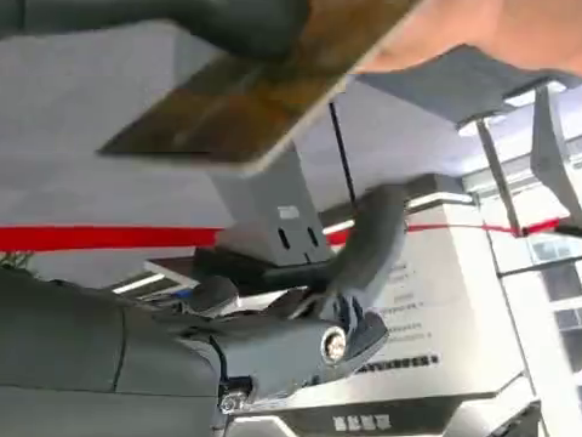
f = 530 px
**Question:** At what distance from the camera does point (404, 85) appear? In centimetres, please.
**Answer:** Around 285.5 centimetres

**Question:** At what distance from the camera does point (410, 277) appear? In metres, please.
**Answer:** Around 5.368 metres

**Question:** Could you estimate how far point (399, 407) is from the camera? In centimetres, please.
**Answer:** Around 560.0 centimetres

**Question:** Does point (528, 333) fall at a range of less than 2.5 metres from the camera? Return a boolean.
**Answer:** False

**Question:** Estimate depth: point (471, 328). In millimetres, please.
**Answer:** Around 5142 millimetres

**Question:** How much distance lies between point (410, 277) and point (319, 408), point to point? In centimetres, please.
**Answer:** Around 198.3 centimetres

